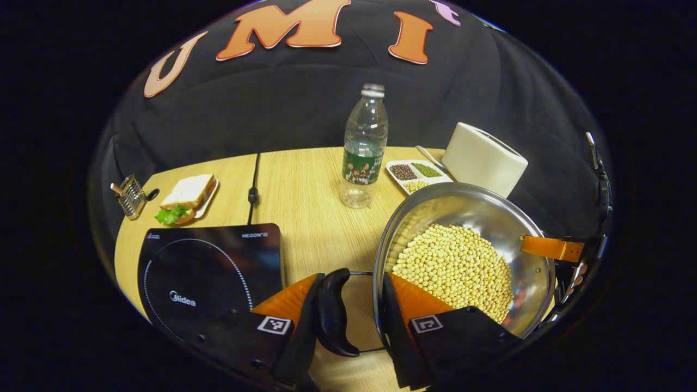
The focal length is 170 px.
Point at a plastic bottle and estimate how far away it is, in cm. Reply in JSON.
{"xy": [366, 124], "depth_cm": 21.8}
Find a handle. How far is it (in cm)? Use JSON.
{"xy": [328, 305], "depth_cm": 9.6}
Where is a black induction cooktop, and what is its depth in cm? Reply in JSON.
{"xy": [209, 267], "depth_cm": 14.8}
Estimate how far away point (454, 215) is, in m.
0.211
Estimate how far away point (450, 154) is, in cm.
46.0
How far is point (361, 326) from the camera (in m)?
0.165
